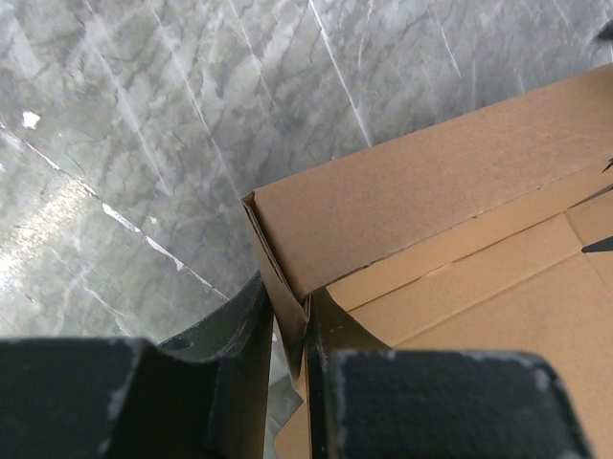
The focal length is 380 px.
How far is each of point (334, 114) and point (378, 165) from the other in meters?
0.12

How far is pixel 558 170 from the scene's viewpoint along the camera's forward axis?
8.9 cm

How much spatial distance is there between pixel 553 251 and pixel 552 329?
48 mm

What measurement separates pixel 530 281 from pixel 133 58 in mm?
243

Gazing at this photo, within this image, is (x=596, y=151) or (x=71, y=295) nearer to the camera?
(x=596, y=151)

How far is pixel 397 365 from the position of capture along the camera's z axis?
0.107 ft

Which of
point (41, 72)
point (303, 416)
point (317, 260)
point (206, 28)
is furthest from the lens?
point (303, 416)

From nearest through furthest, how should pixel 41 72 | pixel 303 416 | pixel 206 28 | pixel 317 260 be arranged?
pixel 317 260
pixel 41 72
pixel 206 28
pixel 303 416

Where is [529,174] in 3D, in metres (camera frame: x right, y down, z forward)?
(0.053, -0.014, 0.088)

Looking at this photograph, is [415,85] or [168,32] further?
[415,85]

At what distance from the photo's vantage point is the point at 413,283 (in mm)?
208

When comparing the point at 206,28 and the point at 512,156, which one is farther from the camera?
the point at 206,28

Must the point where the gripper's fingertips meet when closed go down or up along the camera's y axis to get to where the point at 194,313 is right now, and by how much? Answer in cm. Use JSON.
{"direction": "down", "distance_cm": 2.2}

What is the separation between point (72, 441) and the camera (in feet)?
0.10

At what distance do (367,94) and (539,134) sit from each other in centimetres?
12.5

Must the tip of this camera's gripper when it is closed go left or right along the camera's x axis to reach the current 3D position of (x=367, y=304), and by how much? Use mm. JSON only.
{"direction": "right", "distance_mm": 39}

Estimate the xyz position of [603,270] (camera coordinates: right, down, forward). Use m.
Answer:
(0.185, 0.024, 0.229)

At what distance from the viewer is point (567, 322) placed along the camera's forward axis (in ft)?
0.73

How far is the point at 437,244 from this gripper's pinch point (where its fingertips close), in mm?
85

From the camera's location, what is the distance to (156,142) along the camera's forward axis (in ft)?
0.55

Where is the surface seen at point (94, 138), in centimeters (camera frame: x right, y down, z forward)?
(-9.0, -4.0, 15.8)

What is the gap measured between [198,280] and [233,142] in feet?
0.23

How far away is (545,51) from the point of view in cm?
25.4

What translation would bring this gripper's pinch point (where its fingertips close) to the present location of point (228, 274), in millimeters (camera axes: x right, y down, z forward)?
(-32, 4, 37)

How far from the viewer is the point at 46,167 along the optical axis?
0.502 ft

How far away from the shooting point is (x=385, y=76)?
0.685 feet

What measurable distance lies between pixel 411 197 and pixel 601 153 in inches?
1.99
